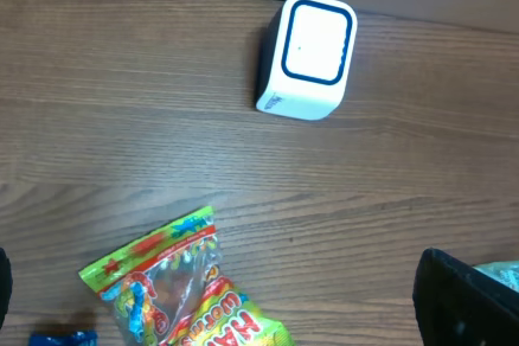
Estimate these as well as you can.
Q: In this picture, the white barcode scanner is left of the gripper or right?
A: Right.
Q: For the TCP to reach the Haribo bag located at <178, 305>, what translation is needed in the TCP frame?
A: Left by 2.7 cm, down by 23.0 cm and forward by 18.1 cm.
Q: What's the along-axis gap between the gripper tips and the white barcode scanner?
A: About 34.4 cm.
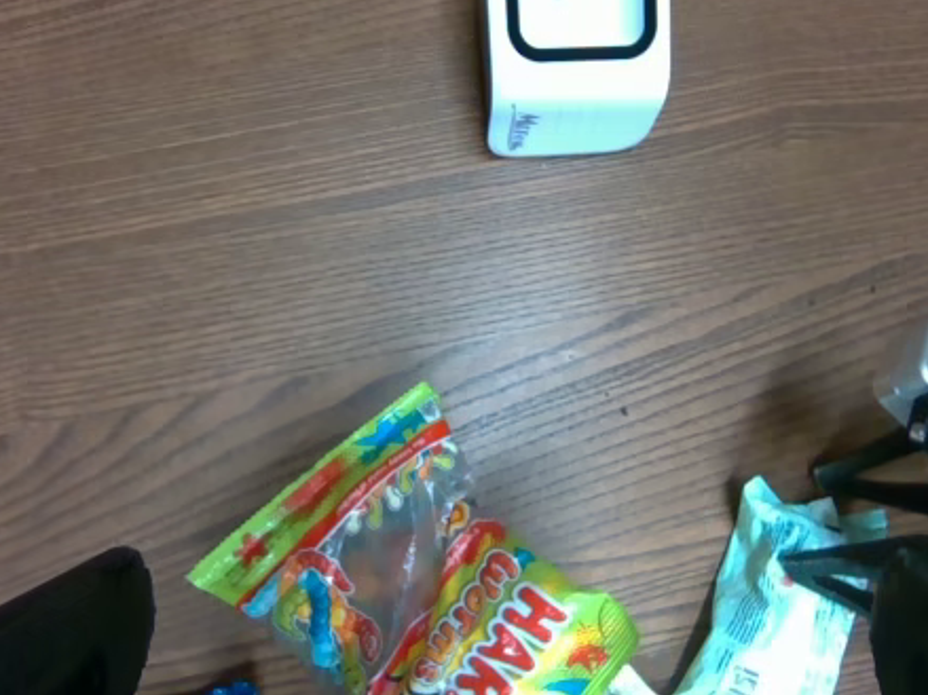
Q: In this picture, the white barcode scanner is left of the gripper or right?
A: Right.
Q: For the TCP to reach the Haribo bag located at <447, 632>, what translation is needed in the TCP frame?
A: Left by 2.4 cm, down by 16.8 cm and forward by 13.9 cm.
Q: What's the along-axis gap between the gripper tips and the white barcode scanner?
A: About 28.8 cm.
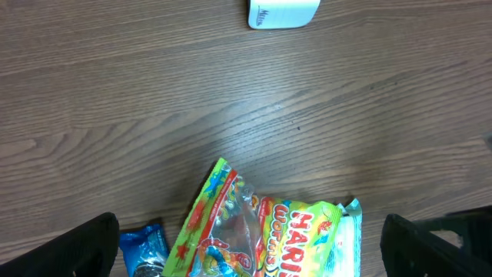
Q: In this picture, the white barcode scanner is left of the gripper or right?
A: Right.
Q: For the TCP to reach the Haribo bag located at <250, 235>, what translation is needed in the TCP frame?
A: Right by 0.5 cm, down by 17.7 cm and forward by 16.0 cm.
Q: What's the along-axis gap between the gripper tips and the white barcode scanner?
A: About 28.8 cm.
